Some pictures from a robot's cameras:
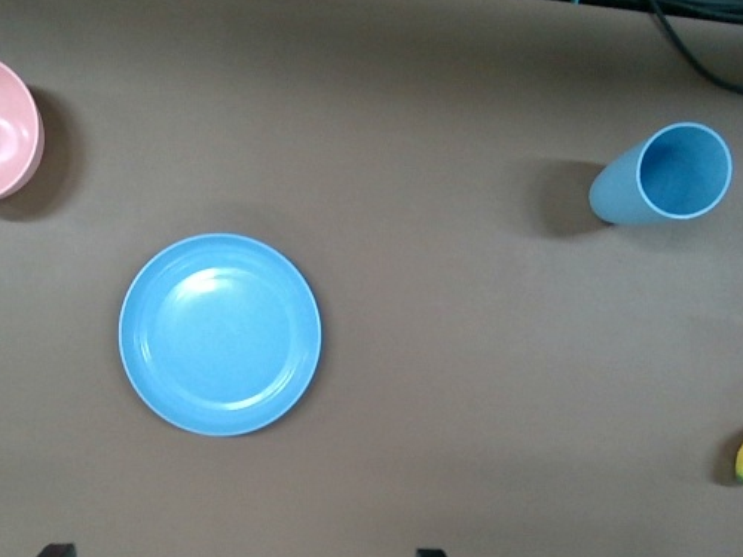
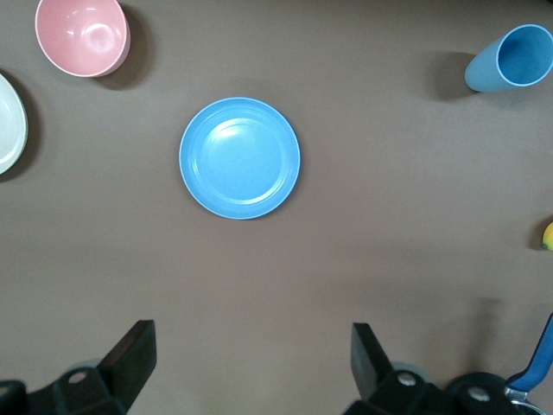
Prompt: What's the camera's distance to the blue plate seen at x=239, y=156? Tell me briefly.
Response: About 22 inches from the camera.

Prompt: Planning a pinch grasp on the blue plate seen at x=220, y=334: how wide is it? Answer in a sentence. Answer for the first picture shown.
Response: It measures about 8 inches.

